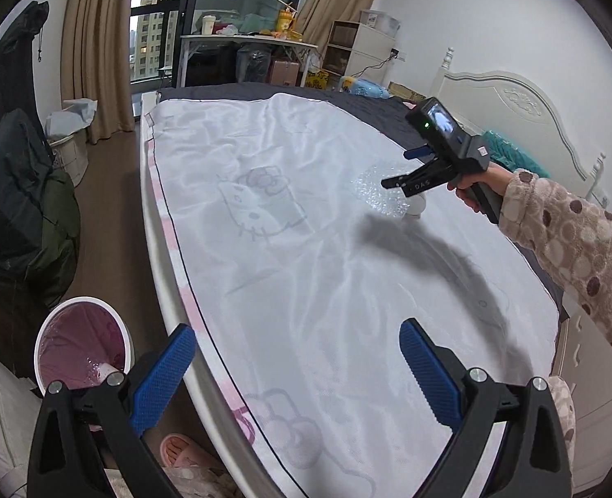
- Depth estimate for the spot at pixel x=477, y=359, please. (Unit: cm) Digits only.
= 26.1
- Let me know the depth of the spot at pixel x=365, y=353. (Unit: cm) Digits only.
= 24.2
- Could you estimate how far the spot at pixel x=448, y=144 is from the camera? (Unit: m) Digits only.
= 0.262
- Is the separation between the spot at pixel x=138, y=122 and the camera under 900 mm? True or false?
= False.
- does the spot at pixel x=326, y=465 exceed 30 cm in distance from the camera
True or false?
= False.
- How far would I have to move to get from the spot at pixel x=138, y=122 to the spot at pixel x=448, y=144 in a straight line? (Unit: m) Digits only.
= 2.241
